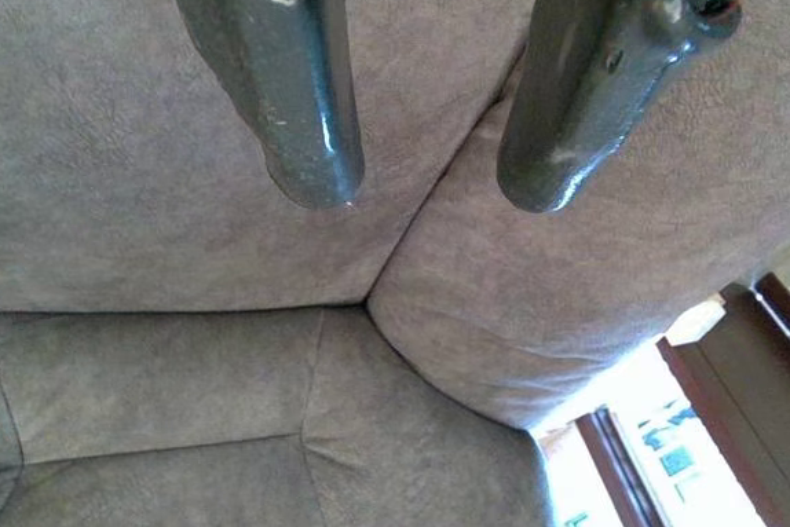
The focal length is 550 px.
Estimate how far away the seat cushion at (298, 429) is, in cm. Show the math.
Real size ≈ 47.5 cm
Endpoints: (17, 429), (511, 429)
Size in the image = 511 - 17 = 494 px
Distance = focal length · real size / size in the image = 550 · 47.5 / 494 = 52.9 cm
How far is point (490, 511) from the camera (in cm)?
55.4
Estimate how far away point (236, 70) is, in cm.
6.1
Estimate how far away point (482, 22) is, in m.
0.36
